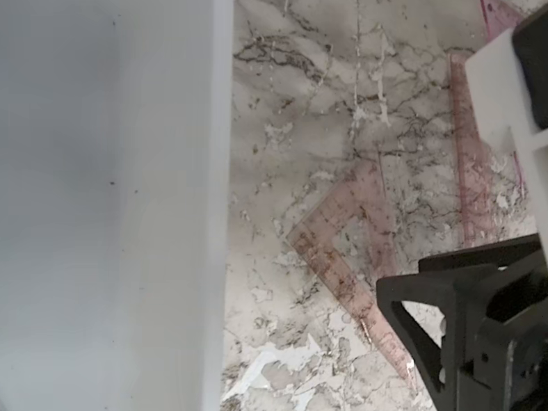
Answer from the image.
Depth comparison of the spot at (320,44) and the spot at (25,126): the farther is the spot at (320,44).
Looking through the camera, the spot at (343,147) is about 24.6cm away.
Along the optical axis, the spot at (277,133) is offset behind the spot at (26,273) by 4.3cm.
Between the spot at (320,44) and the spot at (25,126), the distance is 12.6cm.
By my estimate, the spot at (60,219) is 19.5cm from the camera.
A straight line from the spot at (229,76) to the spot at (60,219) would be 8.4cm long.
